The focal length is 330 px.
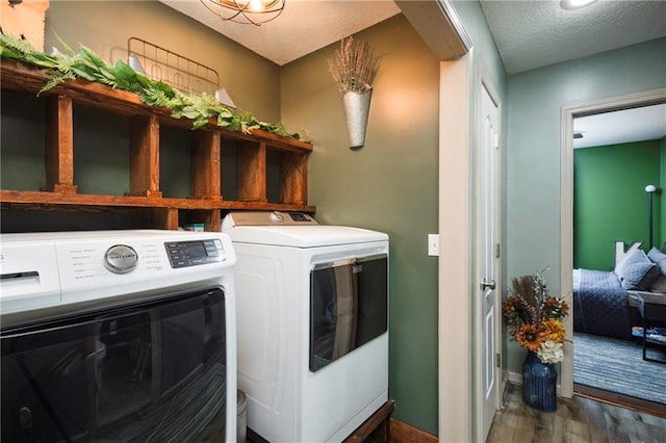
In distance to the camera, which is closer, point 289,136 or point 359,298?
point 359,298

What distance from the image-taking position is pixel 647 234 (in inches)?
197

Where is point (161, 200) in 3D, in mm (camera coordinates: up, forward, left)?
(98, 1489, 784)

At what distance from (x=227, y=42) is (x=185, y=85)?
48cm

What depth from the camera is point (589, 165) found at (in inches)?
219

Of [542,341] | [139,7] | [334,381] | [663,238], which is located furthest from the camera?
[663,238]

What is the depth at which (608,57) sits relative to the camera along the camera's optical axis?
2.26 meters

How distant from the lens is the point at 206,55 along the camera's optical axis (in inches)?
82.3

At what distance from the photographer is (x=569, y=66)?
2.38 m

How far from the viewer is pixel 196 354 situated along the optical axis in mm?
907

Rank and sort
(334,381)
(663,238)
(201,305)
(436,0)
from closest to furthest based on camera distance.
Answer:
1. (201,305)
2. (436,0)
3. (334,381)
4. (663,238)

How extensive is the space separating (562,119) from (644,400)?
81.9 inches

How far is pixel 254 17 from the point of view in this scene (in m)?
1.98

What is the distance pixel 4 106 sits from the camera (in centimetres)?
132

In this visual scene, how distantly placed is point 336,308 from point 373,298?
1.01 feet

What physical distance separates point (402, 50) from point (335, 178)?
859mm

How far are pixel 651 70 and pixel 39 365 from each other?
3.31m

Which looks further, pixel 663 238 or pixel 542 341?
pixel 663 238

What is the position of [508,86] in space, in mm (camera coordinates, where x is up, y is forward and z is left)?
(1090, 2631, -1418)

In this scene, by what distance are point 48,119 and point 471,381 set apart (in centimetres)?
228

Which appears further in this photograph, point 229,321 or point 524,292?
point 524,292

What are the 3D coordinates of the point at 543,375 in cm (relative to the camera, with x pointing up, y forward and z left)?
(-106, 223, -144)

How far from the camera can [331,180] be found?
86.8 inches
